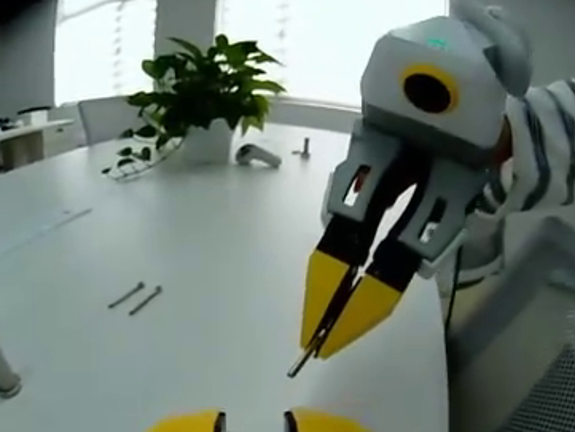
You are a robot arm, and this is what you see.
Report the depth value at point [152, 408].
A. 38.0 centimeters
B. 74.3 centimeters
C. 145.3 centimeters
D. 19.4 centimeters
D

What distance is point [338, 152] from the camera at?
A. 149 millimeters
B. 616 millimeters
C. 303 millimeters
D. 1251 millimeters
D

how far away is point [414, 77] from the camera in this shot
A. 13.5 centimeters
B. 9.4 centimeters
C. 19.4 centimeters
A

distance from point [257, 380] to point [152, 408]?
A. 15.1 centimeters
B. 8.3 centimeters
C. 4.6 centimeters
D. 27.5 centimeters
B

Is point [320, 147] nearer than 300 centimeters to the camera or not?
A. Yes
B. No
A

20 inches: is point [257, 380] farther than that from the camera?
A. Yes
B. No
B

